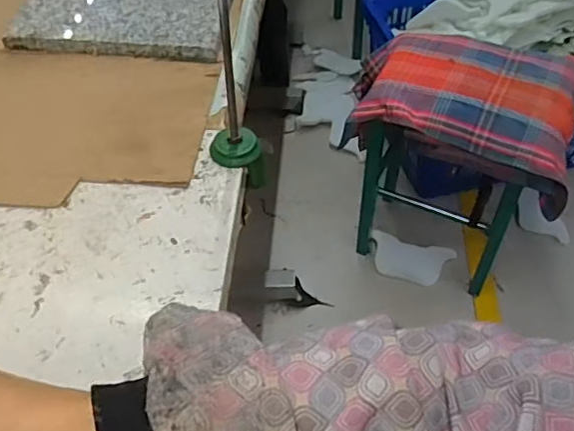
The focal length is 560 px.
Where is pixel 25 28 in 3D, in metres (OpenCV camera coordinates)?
(-0.359, -0.258, 0.824)

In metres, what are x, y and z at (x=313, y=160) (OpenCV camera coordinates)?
(0.082, -0.160, 1.655)

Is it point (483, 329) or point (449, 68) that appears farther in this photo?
point (449, 68)

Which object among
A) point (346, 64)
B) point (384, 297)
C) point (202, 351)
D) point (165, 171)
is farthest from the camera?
point (346, 64)

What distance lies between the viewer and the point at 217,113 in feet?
2.441

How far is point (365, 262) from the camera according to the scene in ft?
4.655

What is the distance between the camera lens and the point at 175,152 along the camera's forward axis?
69.2cm

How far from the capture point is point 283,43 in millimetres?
1743

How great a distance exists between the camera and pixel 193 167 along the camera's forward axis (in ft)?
2.233

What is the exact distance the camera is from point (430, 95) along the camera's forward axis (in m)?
1.063

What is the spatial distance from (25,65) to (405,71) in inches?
27.10

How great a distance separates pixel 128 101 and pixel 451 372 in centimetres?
58.9

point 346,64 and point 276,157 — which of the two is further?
point 346,64

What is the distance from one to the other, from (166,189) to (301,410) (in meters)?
0.437

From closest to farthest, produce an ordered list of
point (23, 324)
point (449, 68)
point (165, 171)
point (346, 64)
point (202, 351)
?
point (202, 351) < point (23, 324) < point (165, 171) < point (449, 68) < point (346, 64)

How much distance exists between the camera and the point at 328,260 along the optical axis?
140.7 centimetres

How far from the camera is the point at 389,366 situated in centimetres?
27.0

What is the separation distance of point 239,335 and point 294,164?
1.385 metres

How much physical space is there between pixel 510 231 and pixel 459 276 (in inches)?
9.51

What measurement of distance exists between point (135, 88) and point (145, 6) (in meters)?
0.183

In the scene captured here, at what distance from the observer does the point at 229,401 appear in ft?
0.810

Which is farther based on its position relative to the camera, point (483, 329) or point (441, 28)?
point (441, 28)

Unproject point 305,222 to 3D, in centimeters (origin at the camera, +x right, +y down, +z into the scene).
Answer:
(5.4, 1.9, 150.5)
